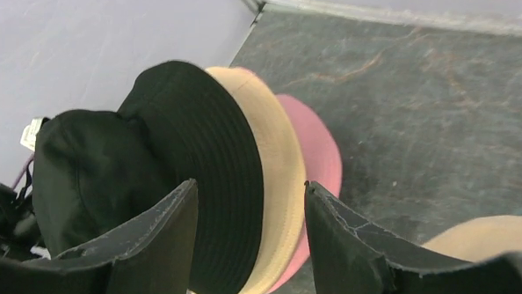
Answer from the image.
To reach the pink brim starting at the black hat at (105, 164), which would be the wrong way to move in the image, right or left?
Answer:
Left
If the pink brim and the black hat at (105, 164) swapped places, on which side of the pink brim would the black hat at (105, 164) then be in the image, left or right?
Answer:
Right
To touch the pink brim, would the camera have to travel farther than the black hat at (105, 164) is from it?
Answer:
Yes
